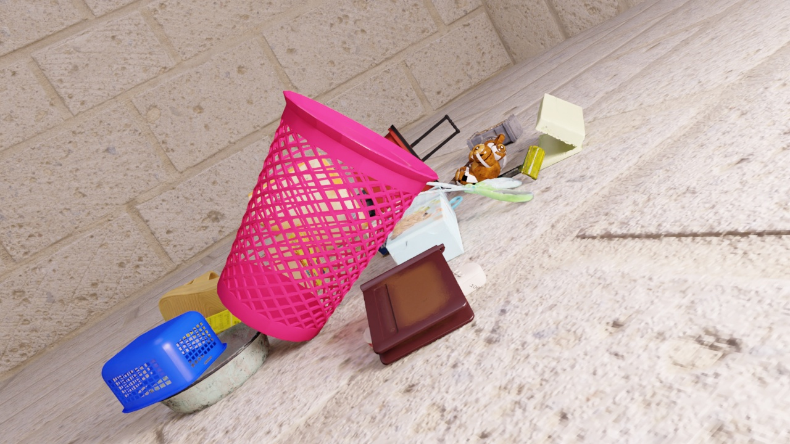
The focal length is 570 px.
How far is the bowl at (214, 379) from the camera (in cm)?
66.3
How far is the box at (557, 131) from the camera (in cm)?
83.7
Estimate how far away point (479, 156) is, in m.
0.855
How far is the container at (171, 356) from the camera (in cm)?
62.0
